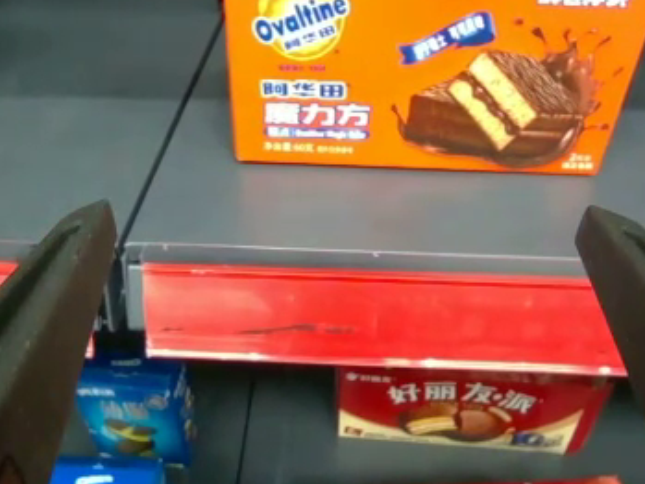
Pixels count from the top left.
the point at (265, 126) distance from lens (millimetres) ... 292
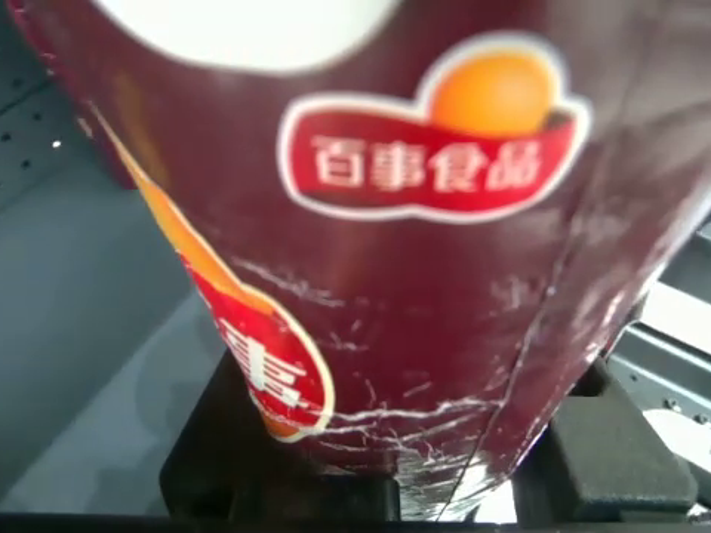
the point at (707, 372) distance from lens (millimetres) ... 398
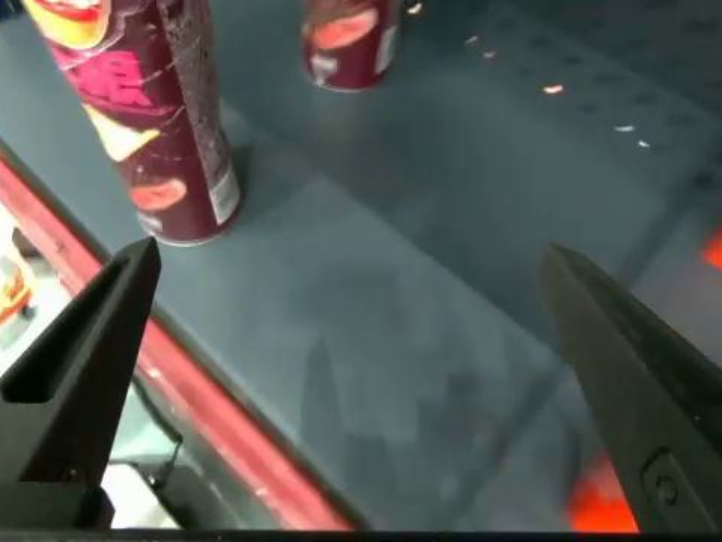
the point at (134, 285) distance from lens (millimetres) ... 101
